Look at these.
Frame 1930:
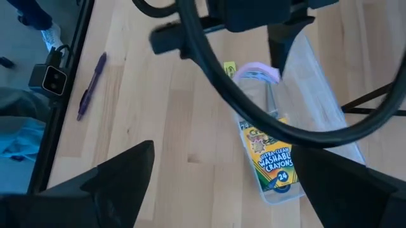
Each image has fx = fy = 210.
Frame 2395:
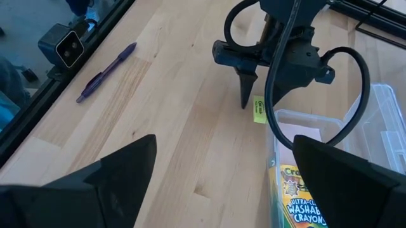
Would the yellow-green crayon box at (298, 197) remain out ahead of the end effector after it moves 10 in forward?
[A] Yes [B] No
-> [B]
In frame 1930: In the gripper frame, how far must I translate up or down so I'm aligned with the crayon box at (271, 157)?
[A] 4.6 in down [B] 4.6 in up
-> [A]
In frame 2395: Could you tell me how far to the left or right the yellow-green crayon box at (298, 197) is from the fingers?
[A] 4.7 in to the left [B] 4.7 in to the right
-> [B]
